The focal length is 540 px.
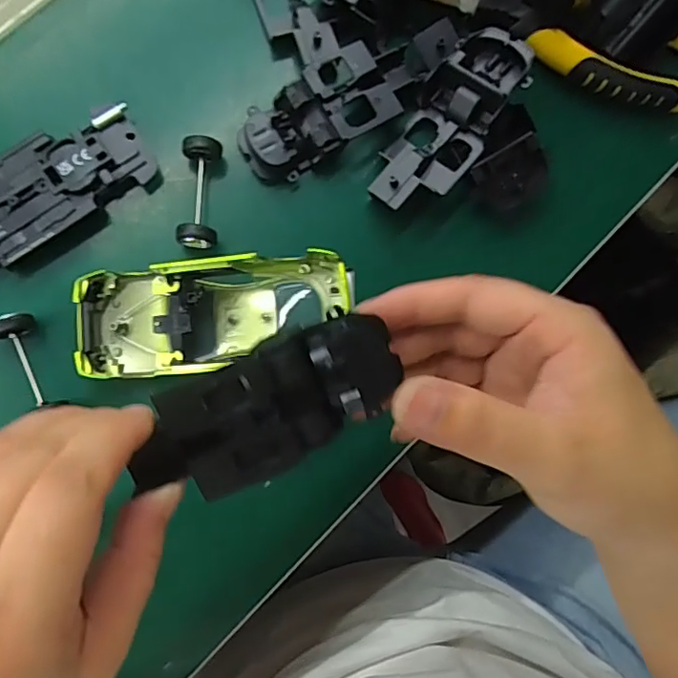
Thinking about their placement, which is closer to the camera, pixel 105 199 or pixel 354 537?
pixel 105 199

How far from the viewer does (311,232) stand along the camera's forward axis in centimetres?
29.6

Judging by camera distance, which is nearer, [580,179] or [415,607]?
[580,179]

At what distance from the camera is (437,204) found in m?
0.295

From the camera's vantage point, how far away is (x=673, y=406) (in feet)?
1.949

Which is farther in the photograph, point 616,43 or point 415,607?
point 415,607

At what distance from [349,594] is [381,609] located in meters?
0.027

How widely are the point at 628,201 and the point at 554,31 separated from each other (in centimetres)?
10.2

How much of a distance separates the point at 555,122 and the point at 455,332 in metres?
0.172

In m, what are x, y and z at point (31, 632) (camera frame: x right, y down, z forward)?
(-0.073, 0.070, 0.130)

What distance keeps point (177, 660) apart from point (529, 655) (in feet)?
0.723

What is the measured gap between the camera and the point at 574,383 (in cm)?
18.0

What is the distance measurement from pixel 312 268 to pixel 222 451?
0.110m

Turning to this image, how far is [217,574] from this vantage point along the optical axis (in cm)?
27.5

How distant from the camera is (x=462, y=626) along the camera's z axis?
0.342 metres

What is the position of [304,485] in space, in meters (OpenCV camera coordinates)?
(-0.018, 0.077, 0.283)

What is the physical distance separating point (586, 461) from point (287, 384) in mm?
97

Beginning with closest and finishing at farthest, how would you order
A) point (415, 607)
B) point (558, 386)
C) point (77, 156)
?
point (558, 386) → point (77, 156) → point (415, 607)

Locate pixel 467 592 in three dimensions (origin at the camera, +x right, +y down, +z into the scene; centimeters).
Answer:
(9.3, 18.3, 39.1)

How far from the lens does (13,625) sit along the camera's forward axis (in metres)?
0.127

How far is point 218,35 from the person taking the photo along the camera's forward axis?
17.26 inches

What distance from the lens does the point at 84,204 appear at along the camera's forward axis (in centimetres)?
26.5

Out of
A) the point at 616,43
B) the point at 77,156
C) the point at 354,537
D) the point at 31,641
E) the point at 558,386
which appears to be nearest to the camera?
the point at 31,641
